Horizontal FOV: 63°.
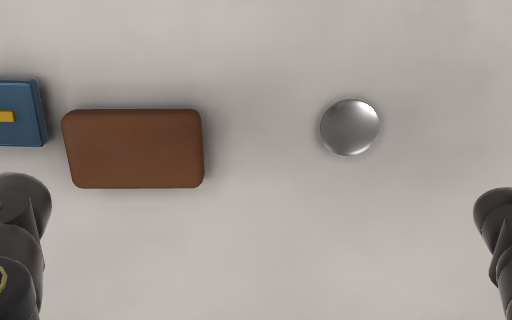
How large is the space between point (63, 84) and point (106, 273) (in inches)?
6.82

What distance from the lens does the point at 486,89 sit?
0.304 m

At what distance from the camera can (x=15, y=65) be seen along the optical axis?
0.983ft

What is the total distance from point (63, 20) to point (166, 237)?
187mm

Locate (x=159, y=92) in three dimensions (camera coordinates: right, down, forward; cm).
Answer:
(-7.2, -5.0, 30.7)

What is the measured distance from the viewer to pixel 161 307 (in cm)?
39.1

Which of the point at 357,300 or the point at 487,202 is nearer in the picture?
the point at 487,202

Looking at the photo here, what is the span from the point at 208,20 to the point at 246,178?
0.124 metres

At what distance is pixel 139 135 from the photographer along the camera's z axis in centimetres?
29.4

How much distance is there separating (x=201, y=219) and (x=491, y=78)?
0.815 ft

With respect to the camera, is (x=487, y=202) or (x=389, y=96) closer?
(x=487, y=202)

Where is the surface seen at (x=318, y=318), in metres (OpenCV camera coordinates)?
(0.060, 0.151, 0.395)

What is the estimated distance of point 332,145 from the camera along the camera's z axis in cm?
31.7

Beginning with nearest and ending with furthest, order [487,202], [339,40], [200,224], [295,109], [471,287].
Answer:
[487,202], [339,40], [295,109], [200,224], [471,287]

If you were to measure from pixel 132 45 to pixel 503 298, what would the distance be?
26.5 centimetres

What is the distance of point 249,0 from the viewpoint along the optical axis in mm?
281

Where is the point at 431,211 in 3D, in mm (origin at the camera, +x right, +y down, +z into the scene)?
(147, 43, 346)

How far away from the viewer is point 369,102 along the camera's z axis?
0.309m

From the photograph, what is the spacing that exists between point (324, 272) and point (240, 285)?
77 mm

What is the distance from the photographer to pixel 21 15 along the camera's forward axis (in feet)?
0.938

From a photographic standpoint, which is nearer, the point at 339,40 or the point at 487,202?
the point at 487,202

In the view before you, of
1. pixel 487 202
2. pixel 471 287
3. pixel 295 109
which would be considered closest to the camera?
pixel 487 202

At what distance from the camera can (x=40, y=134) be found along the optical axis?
11.95 inches
